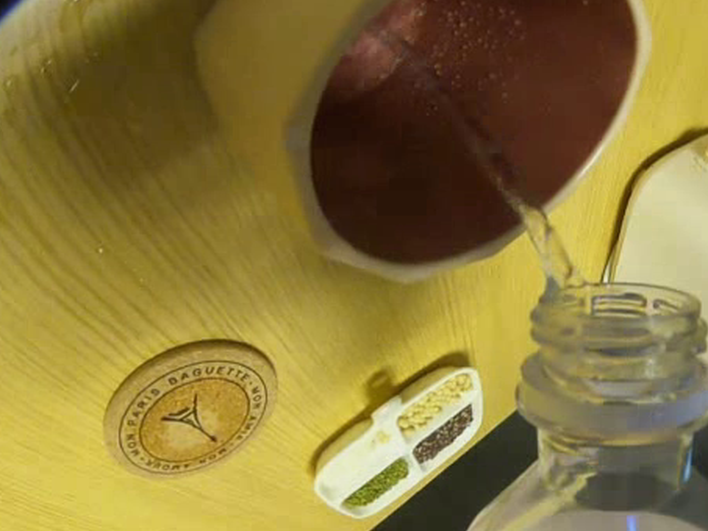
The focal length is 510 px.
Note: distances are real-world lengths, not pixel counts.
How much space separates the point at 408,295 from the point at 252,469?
14.7cm

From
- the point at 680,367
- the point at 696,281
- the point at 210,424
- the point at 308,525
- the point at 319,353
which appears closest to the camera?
the point at 680,367

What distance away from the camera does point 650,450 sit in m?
0.07

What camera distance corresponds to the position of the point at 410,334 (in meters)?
0.32

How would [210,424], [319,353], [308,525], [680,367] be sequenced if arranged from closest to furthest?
[680,367]
[210,424]
[319,353]
[308,525]

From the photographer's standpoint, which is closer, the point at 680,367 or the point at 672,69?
the point at 680,367

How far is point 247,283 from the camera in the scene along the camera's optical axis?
0.22 m

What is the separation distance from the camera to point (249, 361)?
0.23 metres

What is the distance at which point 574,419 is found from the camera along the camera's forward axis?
0.233 feet

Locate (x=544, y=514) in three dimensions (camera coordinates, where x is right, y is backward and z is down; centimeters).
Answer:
(3.1, -7.8, 5.2)

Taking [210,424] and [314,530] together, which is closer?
[210,424]

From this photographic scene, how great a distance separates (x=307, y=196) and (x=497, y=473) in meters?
0.60

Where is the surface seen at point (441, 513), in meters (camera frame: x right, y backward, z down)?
(0.086, -0.561, 0.344)

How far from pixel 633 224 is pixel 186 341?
317mm

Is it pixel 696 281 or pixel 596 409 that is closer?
pixel 596 409

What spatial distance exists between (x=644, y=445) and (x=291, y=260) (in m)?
0.18

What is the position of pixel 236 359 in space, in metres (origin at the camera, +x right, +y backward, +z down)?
(-0.056, -0.229, 0.044)

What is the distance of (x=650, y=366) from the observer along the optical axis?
0.07 metres

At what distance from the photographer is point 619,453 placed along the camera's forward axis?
0.07 metres

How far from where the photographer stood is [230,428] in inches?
9.79

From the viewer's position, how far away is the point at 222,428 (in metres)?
0.24

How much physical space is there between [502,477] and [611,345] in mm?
583

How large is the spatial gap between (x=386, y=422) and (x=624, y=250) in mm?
242
